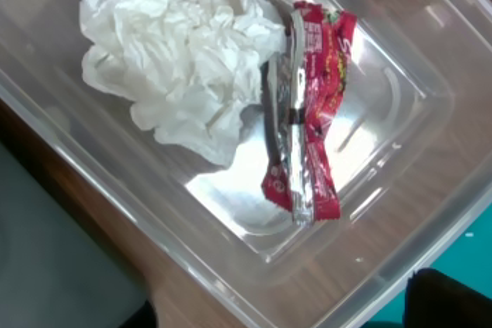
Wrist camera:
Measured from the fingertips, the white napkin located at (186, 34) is 19.0 centimeters away.
